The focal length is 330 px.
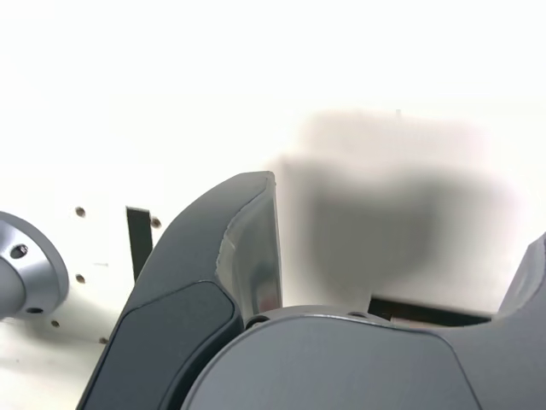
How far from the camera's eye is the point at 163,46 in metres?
0.20

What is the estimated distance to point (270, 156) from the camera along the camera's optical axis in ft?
0.72

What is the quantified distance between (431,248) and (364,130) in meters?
0.09

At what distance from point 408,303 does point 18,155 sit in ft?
1.03

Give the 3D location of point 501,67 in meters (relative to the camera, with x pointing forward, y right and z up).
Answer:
(0.177, 0.124, 0.074)

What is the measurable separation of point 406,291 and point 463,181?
0.09 meters

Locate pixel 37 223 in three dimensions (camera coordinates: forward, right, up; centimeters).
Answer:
(27.5, -19.4, -1.5)

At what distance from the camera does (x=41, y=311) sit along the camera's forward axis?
0.960ft

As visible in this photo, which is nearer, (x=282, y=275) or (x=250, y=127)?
(x=250, y=127)

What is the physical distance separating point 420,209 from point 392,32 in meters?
0.11

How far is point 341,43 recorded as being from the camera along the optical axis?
18.6cm

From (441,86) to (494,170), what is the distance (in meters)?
0.06

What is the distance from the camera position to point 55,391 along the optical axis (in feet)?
1.18

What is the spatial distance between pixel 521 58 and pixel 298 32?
11.9 cm

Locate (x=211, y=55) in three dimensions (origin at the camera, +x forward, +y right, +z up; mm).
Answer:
(201, -36, 91)

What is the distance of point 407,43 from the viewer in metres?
0.18

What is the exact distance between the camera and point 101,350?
0.32 m

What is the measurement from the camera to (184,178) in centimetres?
23.5

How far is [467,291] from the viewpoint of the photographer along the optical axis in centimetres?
23.0

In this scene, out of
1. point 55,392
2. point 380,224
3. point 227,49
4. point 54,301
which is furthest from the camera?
point 55,392

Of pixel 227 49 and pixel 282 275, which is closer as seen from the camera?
pixel 227 49

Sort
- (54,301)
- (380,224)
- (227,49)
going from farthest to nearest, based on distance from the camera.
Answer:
1. (54,301)
2. (380,224)
3. (227,49)

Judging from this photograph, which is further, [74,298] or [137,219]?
[74,298]
